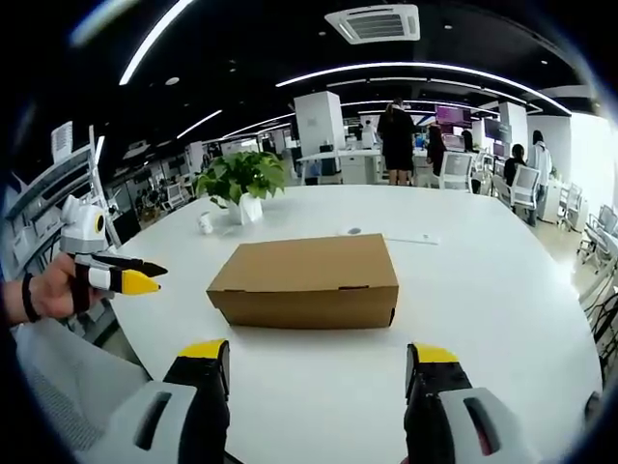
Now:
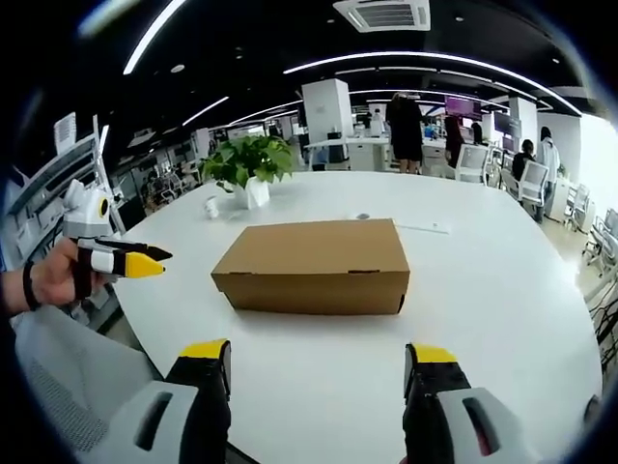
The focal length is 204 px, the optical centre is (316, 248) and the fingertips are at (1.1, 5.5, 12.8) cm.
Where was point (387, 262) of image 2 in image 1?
[376, 277]
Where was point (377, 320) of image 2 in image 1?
[368, 333]
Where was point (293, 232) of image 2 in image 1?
[285, 249]
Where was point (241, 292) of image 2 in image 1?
[236, 309]
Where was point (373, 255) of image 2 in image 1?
[362, 271]
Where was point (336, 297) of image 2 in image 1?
[328, 312]
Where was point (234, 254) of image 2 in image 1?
[228, 272]
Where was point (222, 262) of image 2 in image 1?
[217, 279]
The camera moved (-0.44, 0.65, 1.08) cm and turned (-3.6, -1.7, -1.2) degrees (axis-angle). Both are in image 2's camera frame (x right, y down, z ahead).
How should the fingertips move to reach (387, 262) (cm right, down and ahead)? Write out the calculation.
In image 1: (376, 277)
Lens distortion: small
Without the rotation = (376, 277) rotated by (3.6, 1.7, 1.2) degrees = (382, 266)
Disparity in x = 382 - 387 = -5 px, too small to triangulate
Depth by eye ≈ 25.7 cm
Right of the camera ≈ 9.3 cm
Down from the camera ≈ 1.9 cm
From the fingertips = (right, down, depth) - fingertips = (9.3, 1.9, 25.7) - (1.1, 5.5, 12.8) = (8.2, -3.6, 12.9) cm
Is that point where the fingertips would close? no
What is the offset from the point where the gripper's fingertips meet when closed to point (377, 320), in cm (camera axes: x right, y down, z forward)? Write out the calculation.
In image 1: (368, 333)
Lens distortion: small
Without the rotation = (368, 333) rotated by (3.6, 1.7, 1.2) degrees = (372, 320)
Disparity in x = 372 - 377 = -5 px, too small to triangulate
Depth by eye ≈ 28.7 cm
Right of the camera ≈ 9.1 cm
Down from the camera ≈ 11.0 cm
From the fingertips = (right, down, depth) - fingertips = (9.1, 11.0, 28.7) - (1.1, 5.5, 12.8) = (8.0, 5.5, 15.9) cm
Is that point where the fingertips would close? no
